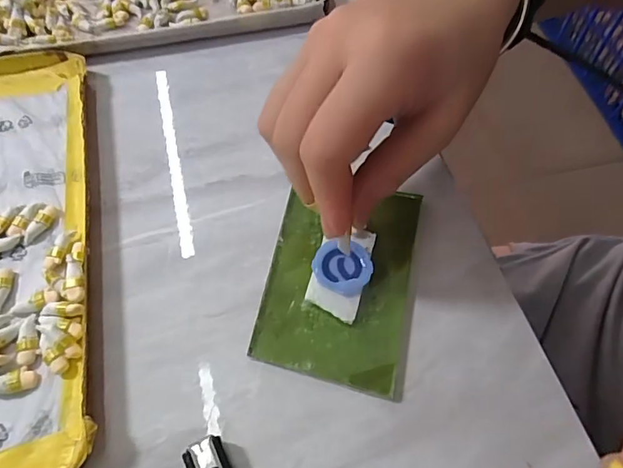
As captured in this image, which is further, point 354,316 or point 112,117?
point 112,117

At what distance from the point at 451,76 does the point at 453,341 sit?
11.5 cm

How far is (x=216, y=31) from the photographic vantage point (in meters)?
0.308

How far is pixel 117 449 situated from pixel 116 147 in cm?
16.0

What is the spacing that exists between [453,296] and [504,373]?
0.130 ft

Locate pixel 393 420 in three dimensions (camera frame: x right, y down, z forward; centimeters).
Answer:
(3.4, 7.8, 19.7)

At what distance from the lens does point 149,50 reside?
0.303 m

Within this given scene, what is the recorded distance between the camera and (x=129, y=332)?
0.703ft

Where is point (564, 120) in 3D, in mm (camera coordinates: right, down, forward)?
(622, -279, 1166)

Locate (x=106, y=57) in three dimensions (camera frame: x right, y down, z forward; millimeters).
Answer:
(-130, -112, 300)

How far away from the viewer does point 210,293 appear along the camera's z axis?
0.735 feet

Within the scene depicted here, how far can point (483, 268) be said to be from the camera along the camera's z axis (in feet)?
0.758

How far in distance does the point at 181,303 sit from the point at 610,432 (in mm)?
284

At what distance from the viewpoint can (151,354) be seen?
0.687 ft

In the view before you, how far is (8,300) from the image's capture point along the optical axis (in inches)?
8.53

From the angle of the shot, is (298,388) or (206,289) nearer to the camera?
(298,388)

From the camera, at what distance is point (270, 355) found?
207 millimetres

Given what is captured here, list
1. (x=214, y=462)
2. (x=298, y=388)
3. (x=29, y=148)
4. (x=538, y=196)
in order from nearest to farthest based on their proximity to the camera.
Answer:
1. (x=214, y=462)
2. (x=298, y=388)
3. (x=29, y=148)
4. (x=538, y=196)

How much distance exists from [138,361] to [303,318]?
2.92 inches

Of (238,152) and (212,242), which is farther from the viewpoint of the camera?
(238,152)

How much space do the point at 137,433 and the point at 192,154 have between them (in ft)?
0.479

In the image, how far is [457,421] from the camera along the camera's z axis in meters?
0.198

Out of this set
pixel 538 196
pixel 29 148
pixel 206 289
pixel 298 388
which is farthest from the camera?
pixel 538 196
